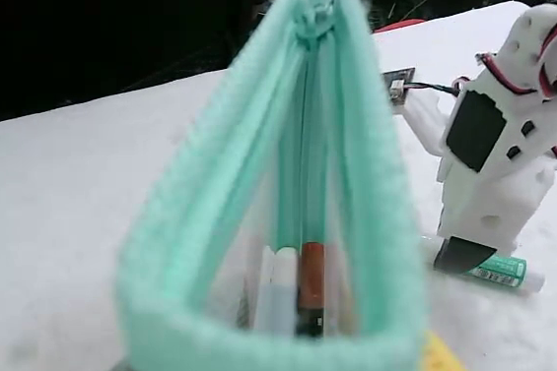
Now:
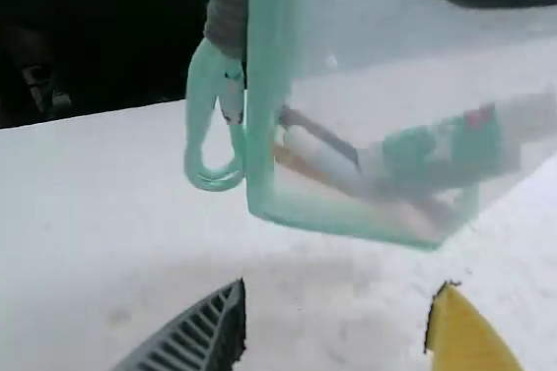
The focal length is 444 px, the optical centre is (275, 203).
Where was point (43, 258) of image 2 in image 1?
out of view
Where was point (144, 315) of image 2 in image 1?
[54, 351]
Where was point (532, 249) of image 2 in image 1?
hidden
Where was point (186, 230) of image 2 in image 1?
[102, 247]
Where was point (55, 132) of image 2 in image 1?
out of view
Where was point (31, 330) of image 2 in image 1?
out of view
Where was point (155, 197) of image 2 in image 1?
[63, 213]
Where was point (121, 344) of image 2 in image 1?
out of view
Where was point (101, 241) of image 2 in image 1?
out of view
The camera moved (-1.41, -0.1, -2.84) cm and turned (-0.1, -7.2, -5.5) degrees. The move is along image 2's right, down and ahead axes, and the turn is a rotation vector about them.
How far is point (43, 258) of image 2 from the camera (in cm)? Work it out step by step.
Match in image 1: out of view, so can't triangulate
Depth by eye ≈ 35.1 cm
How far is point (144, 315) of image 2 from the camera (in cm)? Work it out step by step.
Match in image 1: (54, 351)
Lens distortion: small
With the camera's turn undone = (54, 351) rotated by (0.1, 7.2, 5.5) degrees = (108, 324)
Parallax in x = 108 - 144 = -36 px
Pixels from centre = 108 - 275 = -167 px
Depth = (focal length × move right - pixels from centre × move ahead) / parallax = (444 × (-1.41) - (-167) × (-2.84)) / (-36) = (-626.04 - 474.28) / (-36) = -1100.32 / (-36) = 30.6 cm
